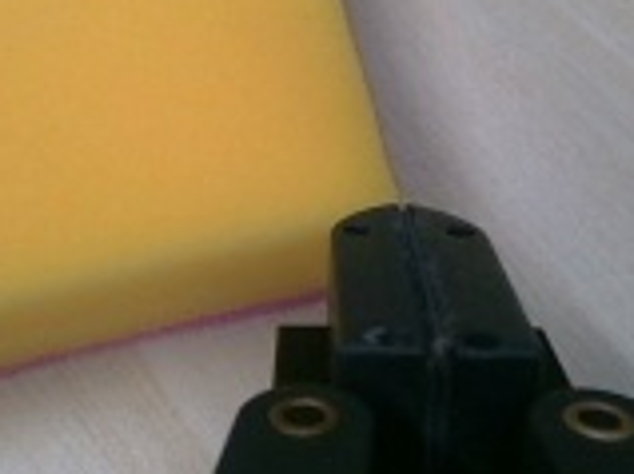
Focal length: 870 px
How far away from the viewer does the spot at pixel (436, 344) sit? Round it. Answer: The camera is 7 cm from the spot at pixel (436, 344).
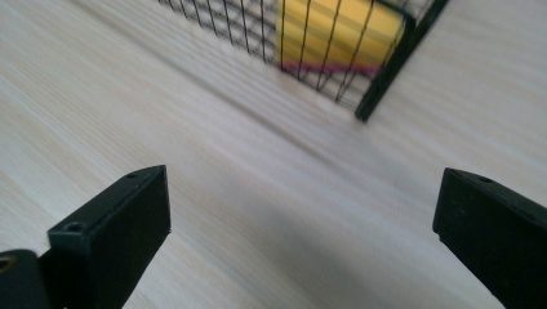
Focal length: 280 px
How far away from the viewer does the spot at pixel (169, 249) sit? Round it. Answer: The camera is 14 cm from the spot at pixel (169, 249).
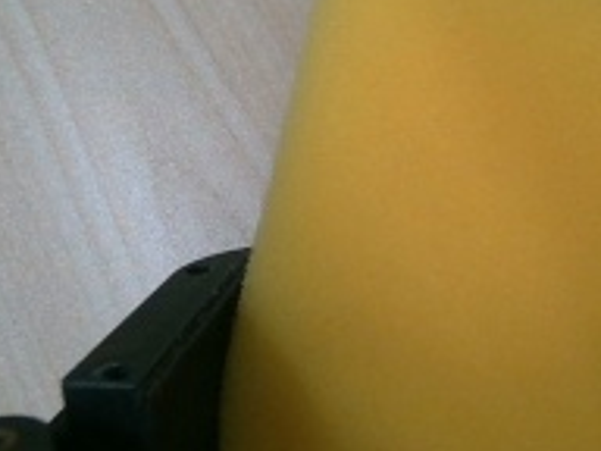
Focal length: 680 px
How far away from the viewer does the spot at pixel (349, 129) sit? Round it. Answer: The camera is 8 cm from the spot at pixel (349, 129).
